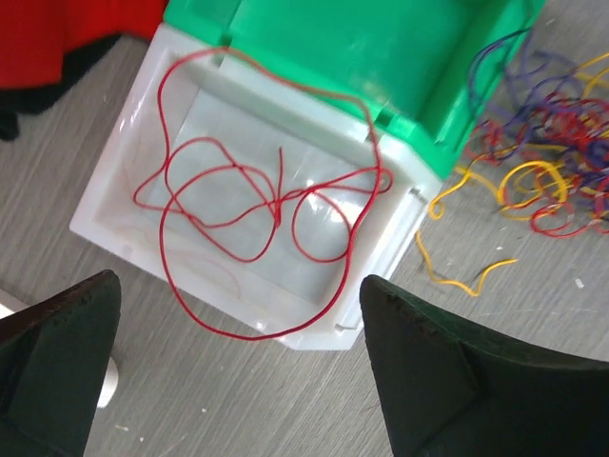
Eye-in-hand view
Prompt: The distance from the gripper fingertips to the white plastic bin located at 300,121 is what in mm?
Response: ~112 millimeters

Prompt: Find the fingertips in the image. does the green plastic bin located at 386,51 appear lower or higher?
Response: higher

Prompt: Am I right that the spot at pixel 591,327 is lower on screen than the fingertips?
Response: yes

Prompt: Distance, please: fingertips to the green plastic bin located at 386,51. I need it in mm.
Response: ~206 millimeters

